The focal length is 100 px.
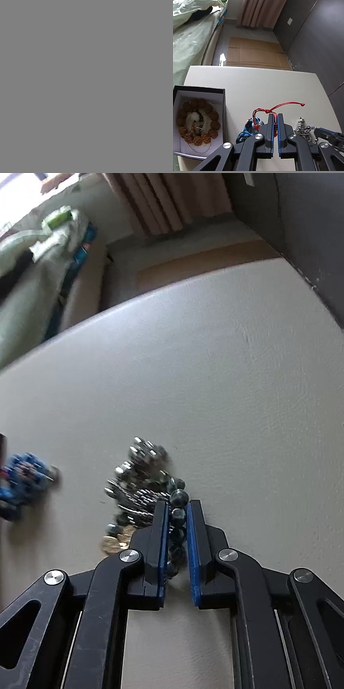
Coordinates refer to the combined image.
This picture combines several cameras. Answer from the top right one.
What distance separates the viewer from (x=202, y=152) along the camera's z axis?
0.13 meters

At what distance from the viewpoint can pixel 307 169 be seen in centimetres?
4.0

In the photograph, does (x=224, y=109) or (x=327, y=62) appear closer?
(x=224, y=109)

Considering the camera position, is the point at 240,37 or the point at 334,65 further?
the point at 240,37

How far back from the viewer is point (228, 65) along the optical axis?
88.5 centimetres

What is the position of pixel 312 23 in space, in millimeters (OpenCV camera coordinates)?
(478, -595, 725)

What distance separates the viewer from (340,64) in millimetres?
506

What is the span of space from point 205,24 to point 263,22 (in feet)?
3.96

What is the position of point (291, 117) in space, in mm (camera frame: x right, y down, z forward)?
(78, 78, 227)

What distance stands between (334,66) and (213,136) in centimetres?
77.1

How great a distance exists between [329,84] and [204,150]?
2.568ft

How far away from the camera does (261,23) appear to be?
55.06 inches

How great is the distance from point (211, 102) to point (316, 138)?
25.9 cm

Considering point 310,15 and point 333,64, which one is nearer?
point 333,64

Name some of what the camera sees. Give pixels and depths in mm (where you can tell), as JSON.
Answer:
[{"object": "white table", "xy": [249, 83], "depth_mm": 259}, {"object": "blue braided bracelet", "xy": [247, 129]}, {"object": "red cord bracelet", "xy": [270, 110]}, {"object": "brown seed-bead bracelet", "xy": [198, 124]}]

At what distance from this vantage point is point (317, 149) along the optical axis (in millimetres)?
60

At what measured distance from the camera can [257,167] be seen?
145 mm

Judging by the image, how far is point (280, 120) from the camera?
0.10 m
